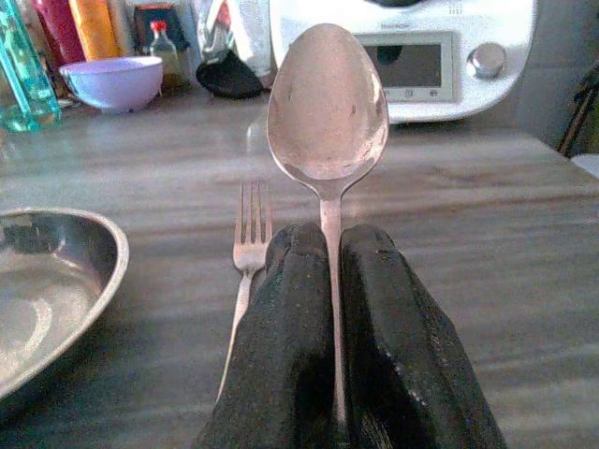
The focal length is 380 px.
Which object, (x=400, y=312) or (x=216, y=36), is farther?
(x=216, y=36)

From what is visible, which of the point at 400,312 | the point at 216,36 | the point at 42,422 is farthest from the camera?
the point at 216,36

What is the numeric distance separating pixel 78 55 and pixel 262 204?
0.548 metres

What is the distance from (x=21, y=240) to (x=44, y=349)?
79 mm

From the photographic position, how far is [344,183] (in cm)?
12.2

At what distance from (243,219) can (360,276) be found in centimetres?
19.8

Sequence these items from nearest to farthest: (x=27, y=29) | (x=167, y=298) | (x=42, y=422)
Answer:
(x=42, y=422) → (x=167, y=298) → (x=27, y=29)

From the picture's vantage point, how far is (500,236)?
23.2 cm

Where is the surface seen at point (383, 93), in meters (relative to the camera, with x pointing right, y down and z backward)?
(0.029, -0.043, -0.130)

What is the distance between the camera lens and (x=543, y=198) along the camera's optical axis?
0.894 ft

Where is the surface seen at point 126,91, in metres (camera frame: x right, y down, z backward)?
(-0.244, -0.180, -0.538)

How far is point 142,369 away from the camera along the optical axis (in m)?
0.157

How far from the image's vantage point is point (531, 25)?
39.0 cm

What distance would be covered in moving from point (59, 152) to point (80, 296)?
0.302 meters

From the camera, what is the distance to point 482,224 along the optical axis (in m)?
0.244

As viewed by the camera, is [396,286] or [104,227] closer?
[396,286]

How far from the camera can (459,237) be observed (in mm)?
233

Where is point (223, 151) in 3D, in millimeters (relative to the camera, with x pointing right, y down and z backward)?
(-79, -70, -395)

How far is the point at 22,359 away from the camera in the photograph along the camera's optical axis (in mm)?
164

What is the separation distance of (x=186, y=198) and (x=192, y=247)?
0.076 m

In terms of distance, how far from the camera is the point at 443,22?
1.333 ft

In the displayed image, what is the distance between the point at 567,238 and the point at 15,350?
296mm

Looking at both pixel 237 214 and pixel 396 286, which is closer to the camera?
pixel 396 286
